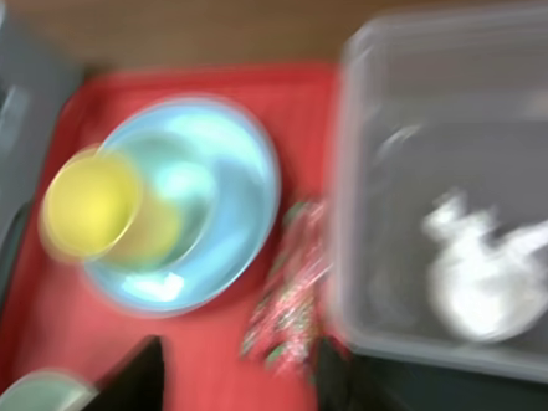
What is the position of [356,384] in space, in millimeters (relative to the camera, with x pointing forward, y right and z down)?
(70, 14, 31)

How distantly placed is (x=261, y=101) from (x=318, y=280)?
0.17m

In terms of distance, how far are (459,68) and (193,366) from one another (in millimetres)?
278

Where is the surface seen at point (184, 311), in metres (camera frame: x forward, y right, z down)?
(0.318, -0.072, 0.085)

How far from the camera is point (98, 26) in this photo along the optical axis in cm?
44.3

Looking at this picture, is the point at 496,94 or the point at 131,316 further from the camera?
the point at 131,316

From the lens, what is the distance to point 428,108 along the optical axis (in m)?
0.32

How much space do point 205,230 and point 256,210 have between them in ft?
0.15

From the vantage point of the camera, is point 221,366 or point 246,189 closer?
point 221,366

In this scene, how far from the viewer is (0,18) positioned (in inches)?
12.97

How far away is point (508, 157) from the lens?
0.985 ft

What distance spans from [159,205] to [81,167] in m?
0.06

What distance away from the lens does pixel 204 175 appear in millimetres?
334

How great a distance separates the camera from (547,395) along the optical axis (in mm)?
255

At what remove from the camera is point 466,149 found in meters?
0.31

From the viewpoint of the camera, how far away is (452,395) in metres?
0.27

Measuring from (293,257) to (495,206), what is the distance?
144 millimetres

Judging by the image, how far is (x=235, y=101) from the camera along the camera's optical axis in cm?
36.4

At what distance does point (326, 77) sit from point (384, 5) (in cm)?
8.8

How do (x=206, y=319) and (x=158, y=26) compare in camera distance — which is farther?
(x=158, y=26)

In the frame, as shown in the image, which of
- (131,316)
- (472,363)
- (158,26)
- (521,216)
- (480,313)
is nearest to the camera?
(472,363)

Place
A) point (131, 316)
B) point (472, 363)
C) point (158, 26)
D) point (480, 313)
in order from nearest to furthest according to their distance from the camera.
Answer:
point (472, 363), point (480, 313), point (131, 316), point (158, 26)

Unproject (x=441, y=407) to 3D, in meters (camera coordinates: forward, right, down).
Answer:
(0.264, 0.106, 0.129)
